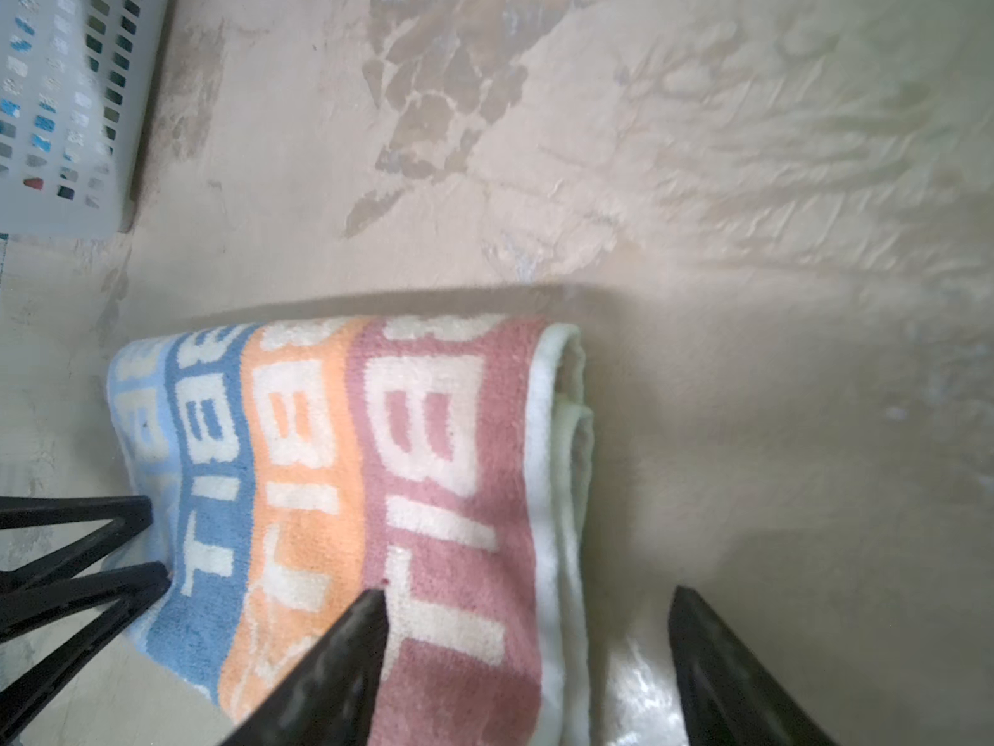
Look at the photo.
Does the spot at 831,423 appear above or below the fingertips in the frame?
The spot at 831,423 appears above the fingertips in the frame.
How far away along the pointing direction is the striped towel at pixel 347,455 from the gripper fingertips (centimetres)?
5.1 cm ahead.
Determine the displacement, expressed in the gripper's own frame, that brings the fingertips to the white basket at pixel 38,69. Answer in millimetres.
You'd move 263 mm to the left, 122 mm up and 219 mm forward.
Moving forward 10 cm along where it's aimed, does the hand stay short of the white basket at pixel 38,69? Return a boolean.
true
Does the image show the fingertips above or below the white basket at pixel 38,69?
The fingertips appear below the white basket at pixel 38,69 in the image.
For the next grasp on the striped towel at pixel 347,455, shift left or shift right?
Left.
